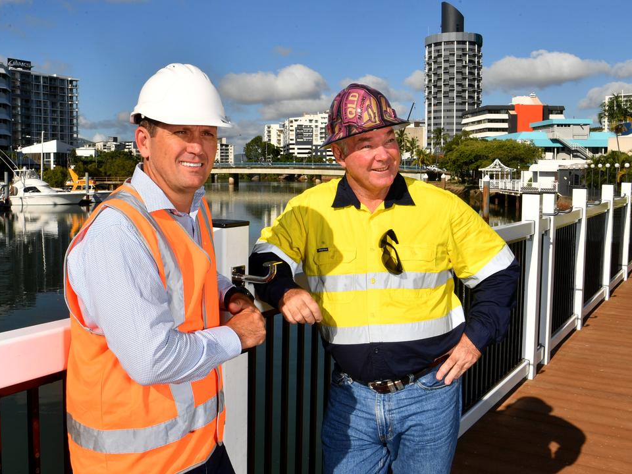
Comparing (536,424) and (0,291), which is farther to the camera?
(0,291)

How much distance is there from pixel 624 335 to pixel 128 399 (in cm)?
501

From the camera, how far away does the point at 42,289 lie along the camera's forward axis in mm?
25961

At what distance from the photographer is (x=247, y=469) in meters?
2.08

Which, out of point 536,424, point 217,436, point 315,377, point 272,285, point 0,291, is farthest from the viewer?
point 0,291

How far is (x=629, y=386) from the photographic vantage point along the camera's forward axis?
4099 millimetres

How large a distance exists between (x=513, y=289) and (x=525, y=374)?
7.90 ft

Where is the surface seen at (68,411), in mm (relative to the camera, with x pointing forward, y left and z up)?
(1422, 534, -375)

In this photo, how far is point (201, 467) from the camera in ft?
4.92

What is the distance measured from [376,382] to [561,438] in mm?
1843

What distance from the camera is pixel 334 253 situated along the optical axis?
198 centimetres

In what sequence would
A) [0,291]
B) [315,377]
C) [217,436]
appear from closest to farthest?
[217,436], [315,377], [0,291]

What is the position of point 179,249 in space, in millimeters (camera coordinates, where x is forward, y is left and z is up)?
(1399, 290, -26)

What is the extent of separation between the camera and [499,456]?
310 centimetres

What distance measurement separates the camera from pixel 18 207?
60370 millimetres

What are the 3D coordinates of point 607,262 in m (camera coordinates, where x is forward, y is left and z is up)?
(6.62, -2.98, -0.26)

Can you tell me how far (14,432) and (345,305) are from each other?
38.0 feet

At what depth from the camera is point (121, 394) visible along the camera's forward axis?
1314 millimetres

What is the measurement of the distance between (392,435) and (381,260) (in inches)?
20.8

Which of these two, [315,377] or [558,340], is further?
[558,340]

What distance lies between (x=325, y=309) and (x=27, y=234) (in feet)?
144

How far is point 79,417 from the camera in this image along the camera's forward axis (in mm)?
1353

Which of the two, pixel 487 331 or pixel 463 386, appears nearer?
pixel 487 331
